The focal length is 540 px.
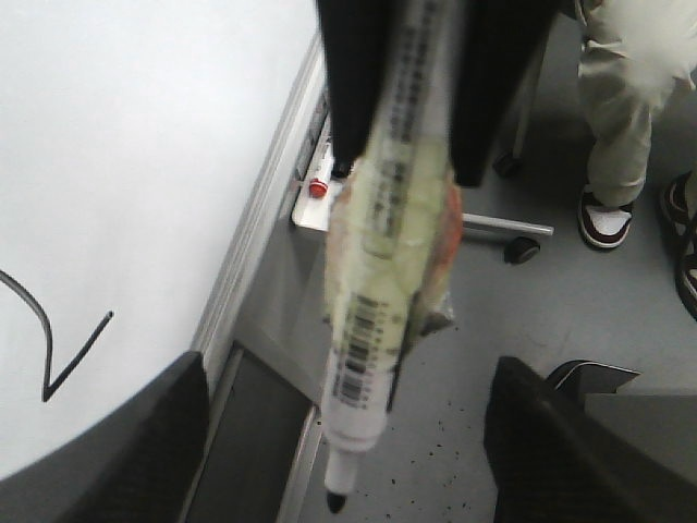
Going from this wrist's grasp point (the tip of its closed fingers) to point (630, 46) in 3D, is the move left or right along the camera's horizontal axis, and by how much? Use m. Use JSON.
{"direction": "right", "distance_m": 0.411}

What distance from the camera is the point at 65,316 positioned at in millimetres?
221

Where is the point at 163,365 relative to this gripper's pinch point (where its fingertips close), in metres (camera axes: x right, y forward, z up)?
(-0.085, 0.134, -0.025)

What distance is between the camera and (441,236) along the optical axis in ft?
0.317

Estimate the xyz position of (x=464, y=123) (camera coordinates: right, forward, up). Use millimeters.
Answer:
(18, 84, 18)

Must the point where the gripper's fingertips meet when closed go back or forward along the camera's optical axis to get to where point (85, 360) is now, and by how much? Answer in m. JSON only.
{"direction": "forward", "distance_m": 0.109}

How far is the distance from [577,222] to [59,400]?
3.629 feet

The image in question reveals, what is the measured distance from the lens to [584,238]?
1123 millimetres

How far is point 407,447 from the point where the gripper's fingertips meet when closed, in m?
0.951

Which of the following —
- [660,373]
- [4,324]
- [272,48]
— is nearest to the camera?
[4,324]

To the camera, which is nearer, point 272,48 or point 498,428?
point 498,428

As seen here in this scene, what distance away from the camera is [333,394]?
11.0cm

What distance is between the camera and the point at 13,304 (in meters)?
0.208

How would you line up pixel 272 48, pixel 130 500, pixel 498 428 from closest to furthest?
pixel 130 500, pixel 498 428, pixel 272 48

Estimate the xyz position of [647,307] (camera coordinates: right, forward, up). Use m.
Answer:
(0.577, 1.049, -0.131)

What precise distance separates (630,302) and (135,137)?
1.048 m

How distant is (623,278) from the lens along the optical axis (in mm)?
1078

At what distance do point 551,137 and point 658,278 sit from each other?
0.382m

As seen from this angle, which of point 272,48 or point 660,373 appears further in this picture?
point 660,373

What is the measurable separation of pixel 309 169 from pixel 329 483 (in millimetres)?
367

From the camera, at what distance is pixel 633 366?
100.5 centimetres

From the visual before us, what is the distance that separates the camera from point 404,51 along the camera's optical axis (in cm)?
8.0

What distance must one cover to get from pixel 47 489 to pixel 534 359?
106.3 cm

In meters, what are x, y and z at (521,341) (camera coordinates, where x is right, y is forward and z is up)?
(0.335, 1.052, -0.198)

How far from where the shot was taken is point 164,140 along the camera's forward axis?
0.851ft

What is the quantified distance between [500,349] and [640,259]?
341 millimetres
